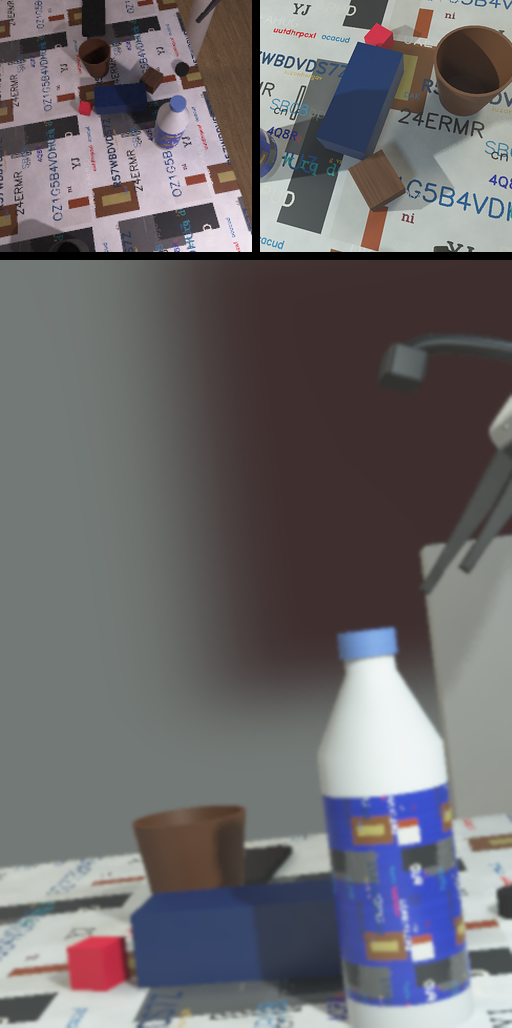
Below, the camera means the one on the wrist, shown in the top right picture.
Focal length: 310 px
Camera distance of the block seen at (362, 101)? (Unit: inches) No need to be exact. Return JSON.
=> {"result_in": 14}
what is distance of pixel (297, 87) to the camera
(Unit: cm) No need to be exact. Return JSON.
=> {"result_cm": 42}
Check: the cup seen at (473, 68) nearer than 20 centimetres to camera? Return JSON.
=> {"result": false}
